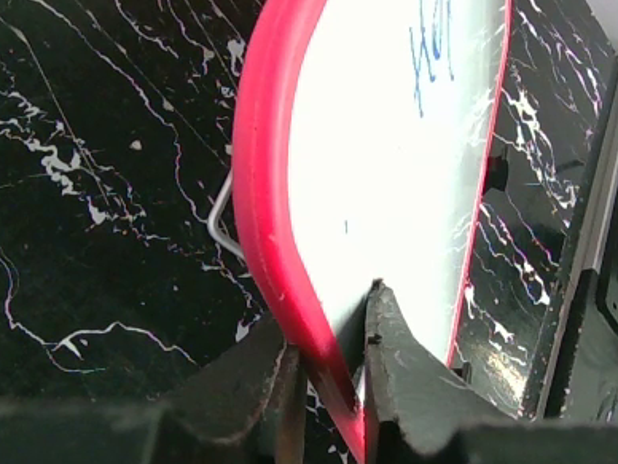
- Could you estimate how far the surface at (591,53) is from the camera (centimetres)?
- That's 63.8 centimetres.
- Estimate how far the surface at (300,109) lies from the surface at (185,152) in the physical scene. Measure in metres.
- Best guess: 0.206 metres.
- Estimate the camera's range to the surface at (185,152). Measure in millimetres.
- Estimated at 286 millimetres.
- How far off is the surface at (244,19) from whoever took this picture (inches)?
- Somewhere near 12.9 inches.
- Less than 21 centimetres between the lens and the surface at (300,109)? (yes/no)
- yes
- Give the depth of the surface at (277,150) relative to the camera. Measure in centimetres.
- Somewhere near 7.7 centimetres.
